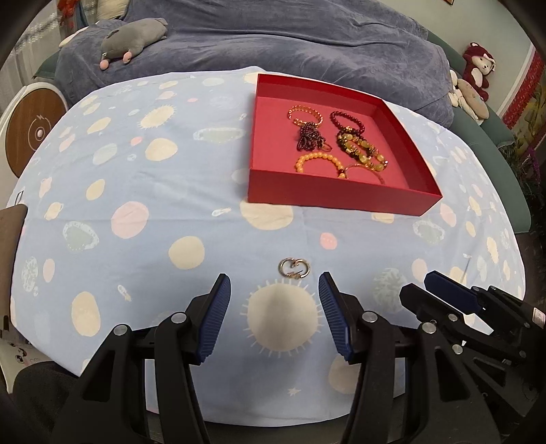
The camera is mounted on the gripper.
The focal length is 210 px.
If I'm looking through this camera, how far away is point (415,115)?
17.6 in from the camera.
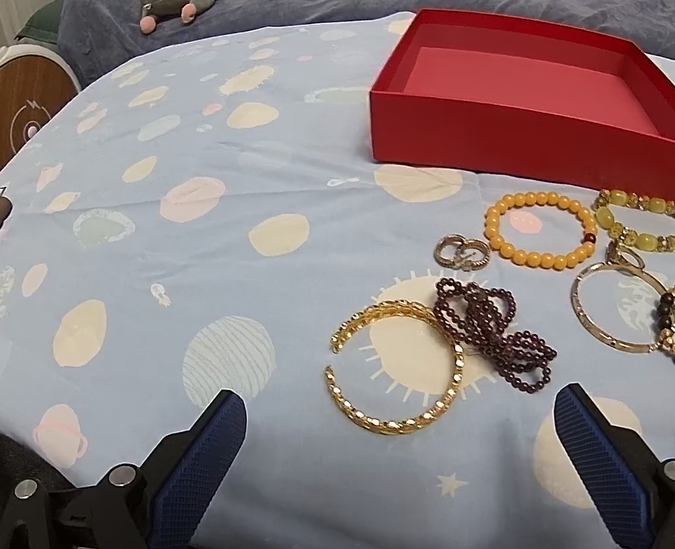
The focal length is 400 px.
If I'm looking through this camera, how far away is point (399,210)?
8.7 in from the camera.
